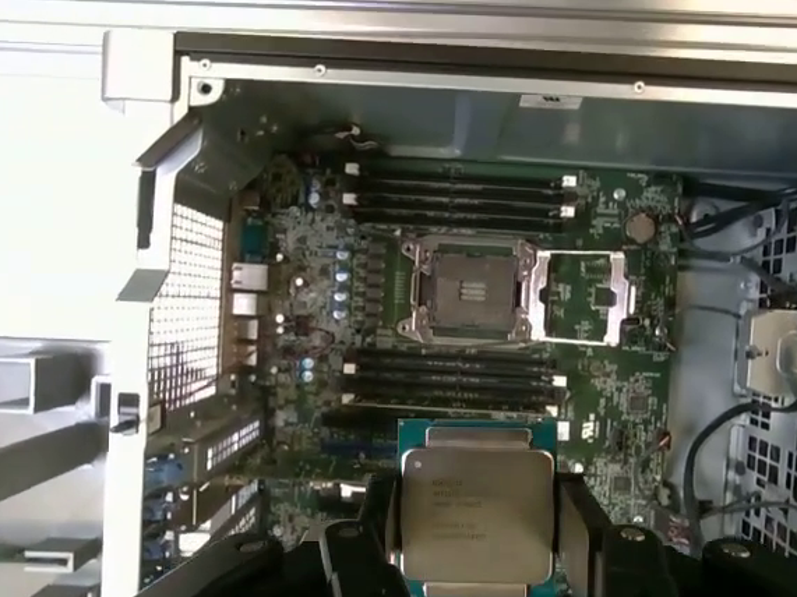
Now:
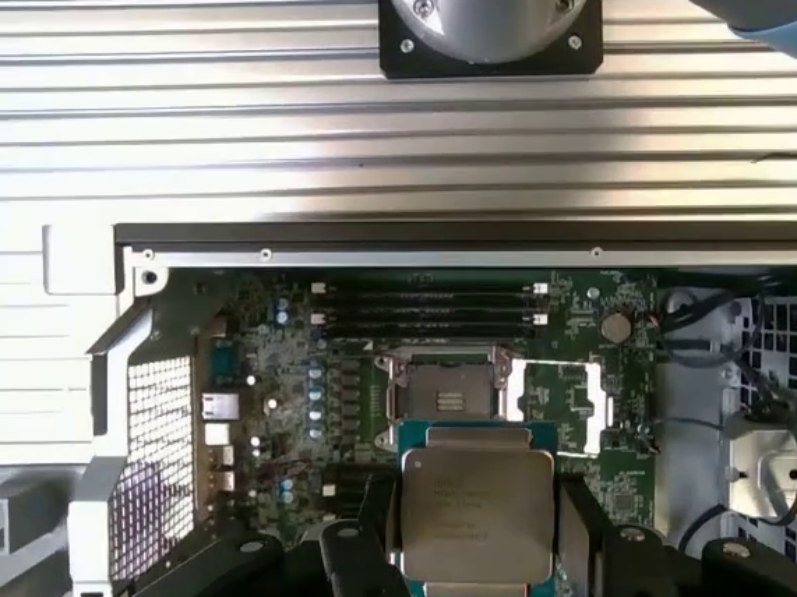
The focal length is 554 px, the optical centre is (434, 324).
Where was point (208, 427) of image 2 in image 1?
[236, 296]
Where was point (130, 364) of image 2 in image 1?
[175, 192]
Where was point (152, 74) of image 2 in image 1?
out of view
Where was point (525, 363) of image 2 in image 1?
[549, 254]
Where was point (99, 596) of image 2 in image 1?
[136, 399]
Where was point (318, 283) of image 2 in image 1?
[353, 164]
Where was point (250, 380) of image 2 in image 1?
[279, 257]
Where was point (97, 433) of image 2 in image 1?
[140, 246]
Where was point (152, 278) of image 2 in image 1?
[207, 89]
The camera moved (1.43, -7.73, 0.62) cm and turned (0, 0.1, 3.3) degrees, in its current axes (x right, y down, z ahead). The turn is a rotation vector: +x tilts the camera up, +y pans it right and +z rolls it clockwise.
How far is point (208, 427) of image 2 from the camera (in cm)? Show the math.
Same point in image 1: (236, 296)
Lens distortion: small
Without the rotation = (236, 296) rotated by (0, -0.1, -3.3) degrees = (234, 307)
Disparity in y = 307 - 427 = -120 px
Pixels from centre = 307 - 324 = -17 px
Depth = (focal length × move down - pixels from centre × move ahead) / disparity = (554 × (-7.73) - (-17) × 0.62) / (-120) = (-4282.42 - (-10.54)) / (-120) = -4271.88 / (-120) = 35.6 cm
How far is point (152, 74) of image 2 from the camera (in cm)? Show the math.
Same point in image 1: out of view, so can't triangulate
Depth by eye ≈ 22.6 cm
